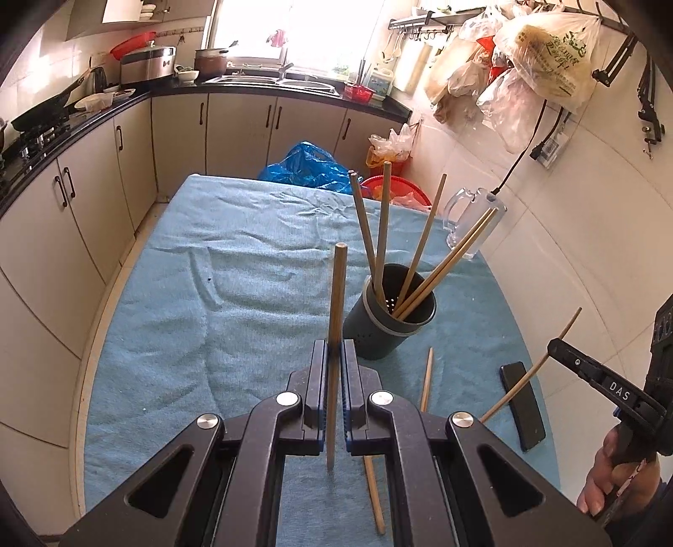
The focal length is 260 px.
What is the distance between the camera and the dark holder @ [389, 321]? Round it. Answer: 25 cm.
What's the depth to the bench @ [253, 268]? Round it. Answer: 36 cm.
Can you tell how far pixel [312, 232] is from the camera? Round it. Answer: 45 cm.
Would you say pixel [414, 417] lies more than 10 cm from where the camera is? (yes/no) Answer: No.
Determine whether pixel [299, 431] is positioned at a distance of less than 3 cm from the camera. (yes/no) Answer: No.
